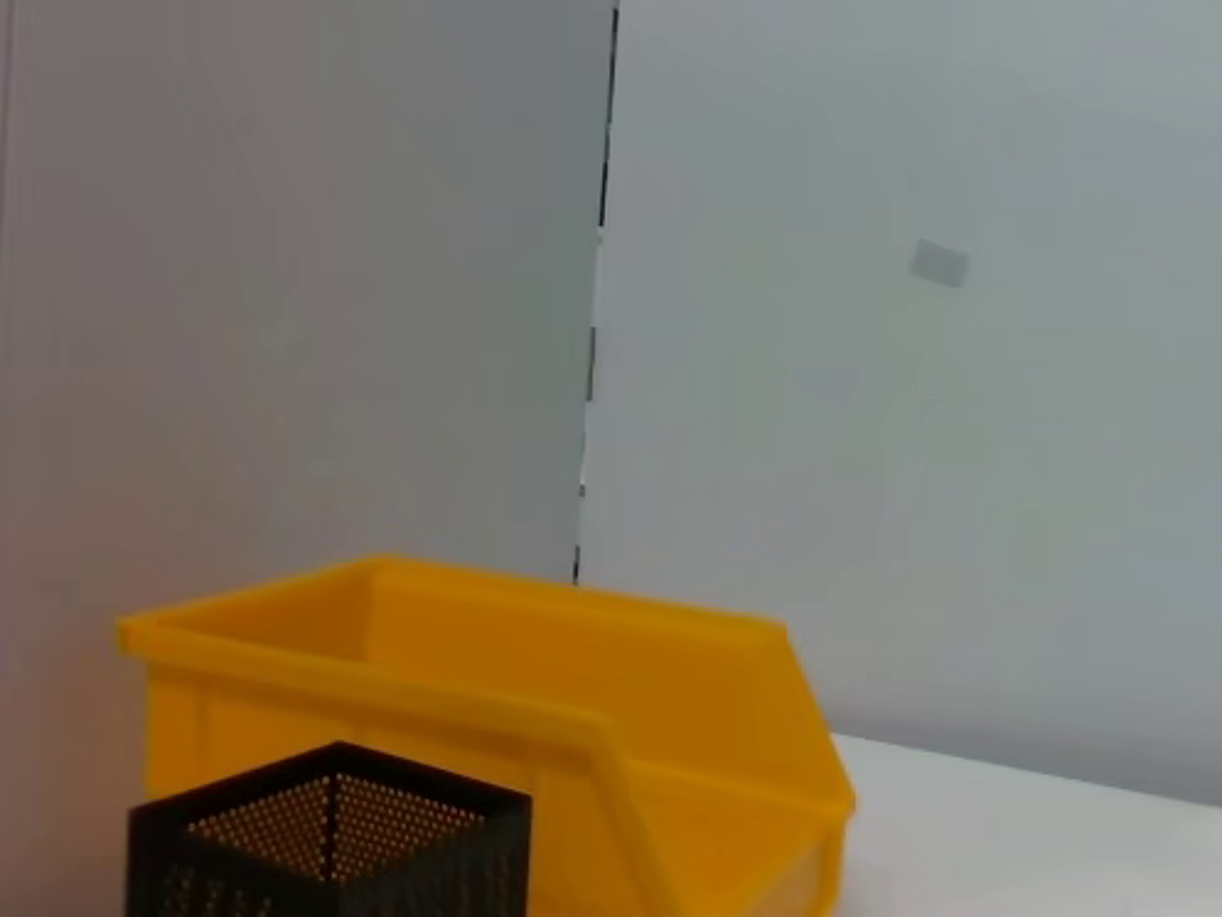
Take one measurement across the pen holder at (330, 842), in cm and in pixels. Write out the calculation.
Real size ≈ 9.5 cm
Edges: (129, 830), (529, 830)
Size in pixels = 529 - 129 = 400 px
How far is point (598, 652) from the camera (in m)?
0.574
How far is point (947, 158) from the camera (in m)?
0.819
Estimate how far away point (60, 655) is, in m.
0.527
